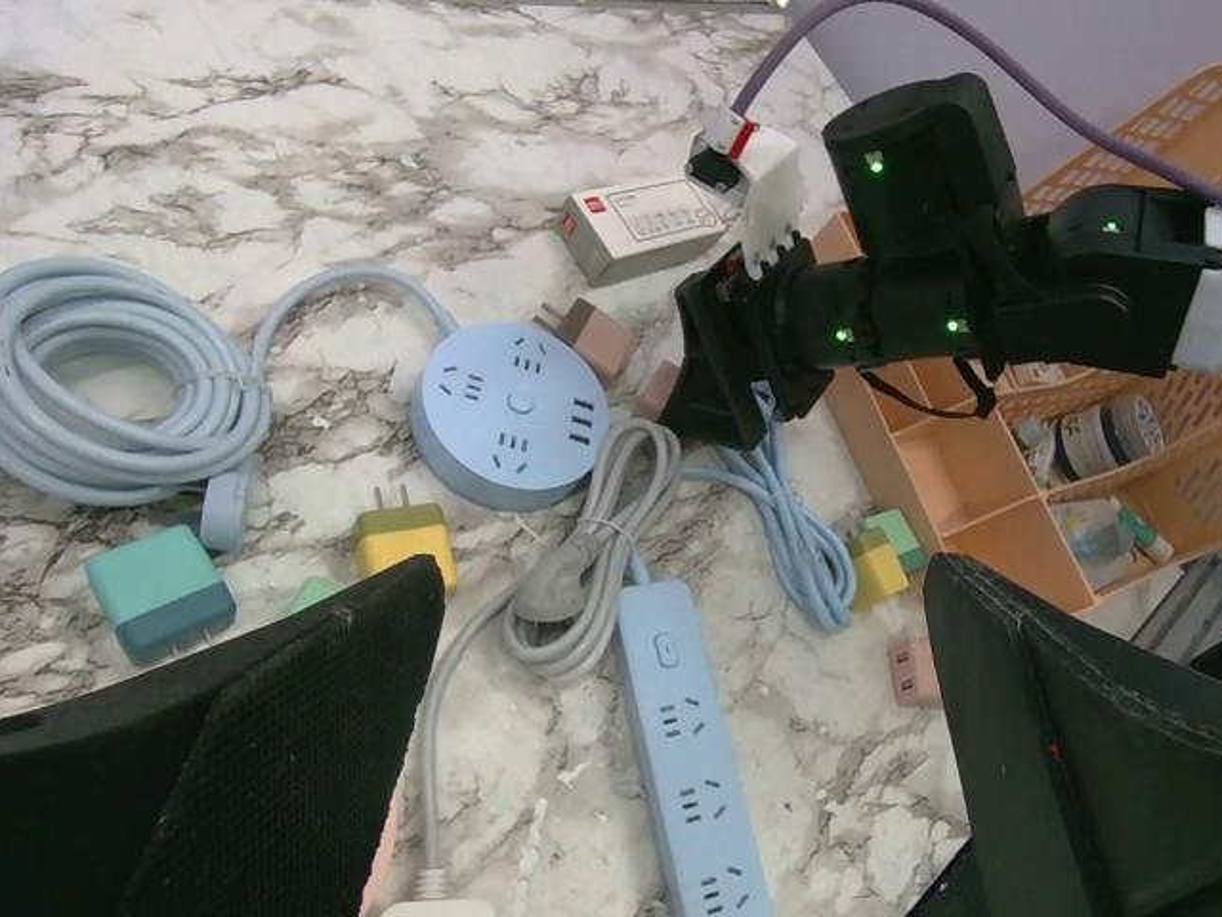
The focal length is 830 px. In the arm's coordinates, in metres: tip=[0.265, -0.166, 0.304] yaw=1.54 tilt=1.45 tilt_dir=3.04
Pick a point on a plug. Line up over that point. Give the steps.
Plug: pixel (157, 583)
Where the gripper would land: (377, 814)
Offset right in the picture ≈ -0.108 m
Offset up in the picture ≈ 0.077 m
Picture right, in the arm's axes = (cos(yaw), sin(yaw)) = (cos(1.54), sin(1.54)) = (0.031, 1.000)
Picture up, in the arm's axes = (-sin(yaw), cos(yaw)) = (-1.000, 0.031)
Move = offset right × picture right + offset up × picture up = -0.108 × (0.031, 1.000) + 0.077 × (-1.000, 0.031) = (-0.080, -0.106) m
Goal = tip + move = (0.265, -0.166) + (-0.080, -0.106) = (0.185, -0.272) m
Length of the move = √((-0.080)² + (-0.106)²) = 0.133 m
Lined up before moving (within 0.02 m)? 0.133 ≥ 0.02, so no
